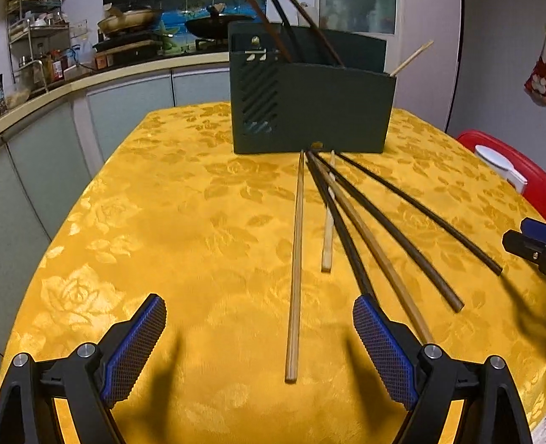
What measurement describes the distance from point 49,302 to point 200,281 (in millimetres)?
123

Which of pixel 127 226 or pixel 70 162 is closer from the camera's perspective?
pixel 127 226

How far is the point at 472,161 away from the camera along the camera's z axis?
0.371 meters

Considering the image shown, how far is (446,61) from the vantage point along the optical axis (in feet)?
2.243

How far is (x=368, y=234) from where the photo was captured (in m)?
0.198

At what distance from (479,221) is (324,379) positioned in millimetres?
251

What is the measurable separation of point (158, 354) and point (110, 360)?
6.6 cm

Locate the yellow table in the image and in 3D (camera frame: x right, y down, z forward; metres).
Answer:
[194,210], at (-0.069, -0.010, 0.224)

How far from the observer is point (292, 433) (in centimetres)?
9.3

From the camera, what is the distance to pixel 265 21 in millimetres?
206

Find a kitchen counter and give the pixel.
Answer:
(28, 107)

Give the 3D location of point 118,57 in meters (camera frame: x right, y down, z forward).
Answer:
(-0.687, -0.761, 0.858)

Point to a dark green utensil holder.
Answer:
(312, 108)

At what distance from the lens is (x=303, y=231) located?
20.7cm

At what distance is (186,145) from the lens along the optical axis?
1.127 ft

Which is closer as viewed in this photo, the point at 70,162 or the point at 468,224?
the point at 468,224

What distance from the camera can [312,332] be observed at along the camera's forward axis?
13.8cm

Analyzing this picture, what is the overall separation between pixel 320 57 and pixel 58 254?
1.198 feet

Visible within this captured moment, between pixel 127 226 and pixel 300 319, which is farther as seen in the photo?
pixel 127 226

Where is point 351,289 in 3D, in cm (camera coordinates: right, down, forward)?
(5.2, 4.4, 16.3)
